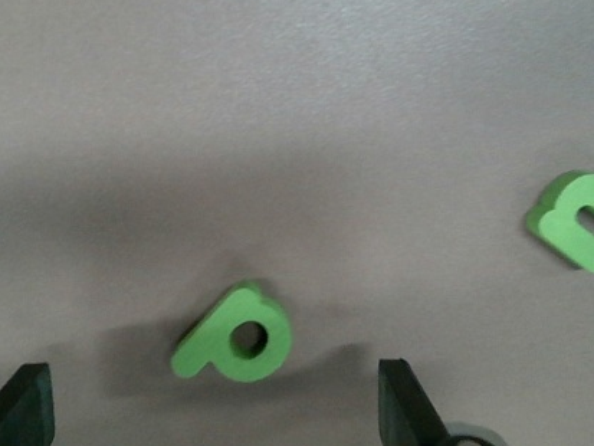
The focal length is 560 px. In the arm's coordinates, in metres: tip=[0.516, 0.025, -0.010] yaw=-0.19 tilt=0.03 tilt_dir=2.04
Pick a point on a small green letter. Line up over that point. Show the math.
Small green letter: pixel (210, 343)
Going straight down, the gripper lands at: (216, 371)
Offset right in the picture: about 0.000 m
Offset up in the picture: about 0.013 m
Picture right, in the arm's axes = (cos(yaw), sin(yaw)) = (cos(-0.19), sin(-0.19)) = (0.982, -0.189)
Picture up, in the arm's axes = (-sin(yaw), cos(yaw)) = (0.189, 0.982)
Move = offset right * picture right + offset up * picture up = 0.000 * (0.982, -0.189) + 0.013 * (0.189, 0.982) = (0.002, 0.013) m
New position = tip + move = (0.516, 0.025) + (0.002, 0.013) = (0.518, 0.038) m
Distance to move = sqrt(0.002^2 + 0.013^2) = 0.013 m
Lined up to begin with (within 0.02 m)? 0.013 < 0.02, so yes
